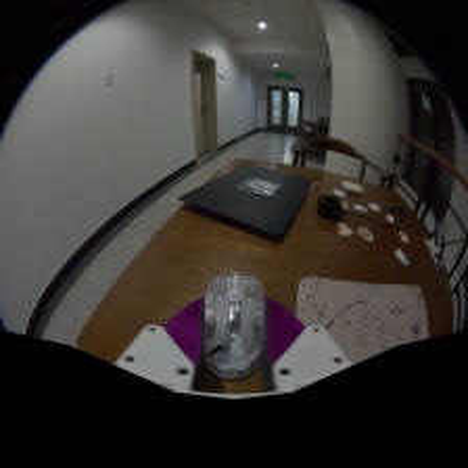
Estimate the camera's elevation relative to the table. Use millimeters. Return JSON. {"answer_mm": 196}
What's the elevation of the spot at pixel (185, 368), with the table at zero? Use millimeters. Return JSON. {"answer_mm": 108}
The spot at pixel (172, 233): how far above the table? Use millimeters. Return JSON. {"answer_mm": 0}
